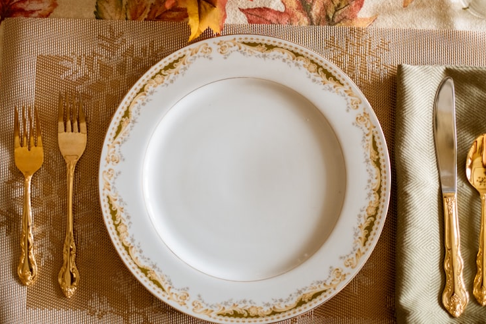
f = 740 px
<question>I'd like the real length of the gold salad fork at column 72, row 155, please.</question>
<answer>18.6 cm</answer>
